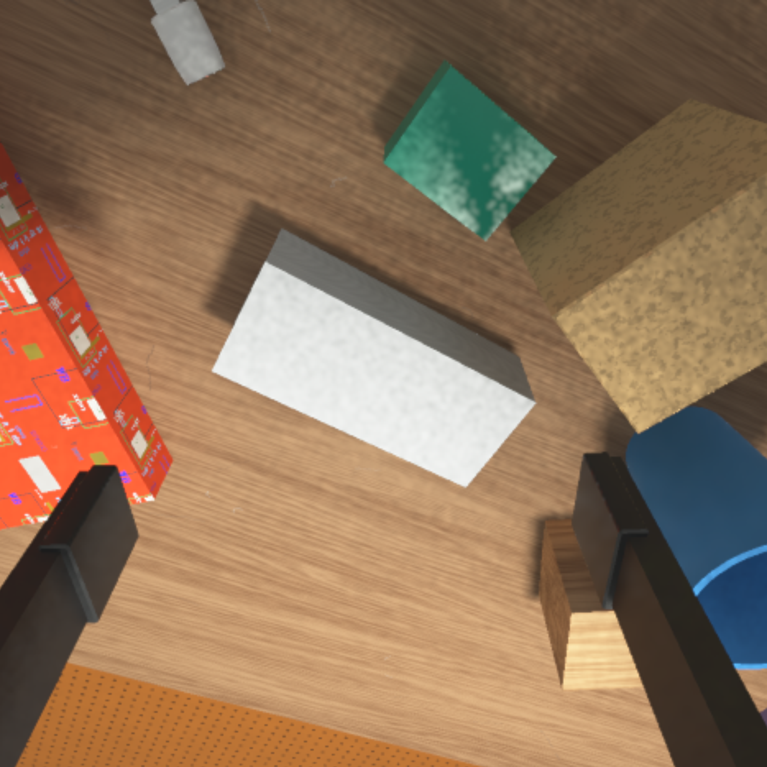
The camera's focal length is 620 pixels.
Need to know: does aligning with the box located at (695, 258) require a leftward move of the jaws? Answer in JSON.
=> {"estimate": false}
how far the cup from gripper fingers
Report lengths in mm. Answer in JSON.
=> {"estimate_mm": 144}
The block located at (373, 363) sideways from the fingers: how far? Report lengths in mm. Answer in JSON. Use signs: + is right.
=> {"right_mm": 3}
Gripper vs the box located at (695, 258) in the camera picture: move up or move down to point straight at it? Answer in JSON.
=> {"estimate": "up"}
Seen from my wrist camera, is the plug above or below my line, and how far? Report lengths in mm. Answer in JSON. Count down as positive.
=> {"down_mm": -92}
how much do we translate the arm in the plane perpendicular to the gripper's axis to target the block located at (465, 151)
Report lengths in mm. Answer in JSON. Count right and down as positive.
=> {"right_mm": 34, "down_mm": -61}
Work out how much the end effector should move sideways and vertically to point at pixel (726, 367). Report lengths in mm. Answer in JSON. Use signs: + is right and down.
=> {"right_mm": 107, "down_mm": -10}
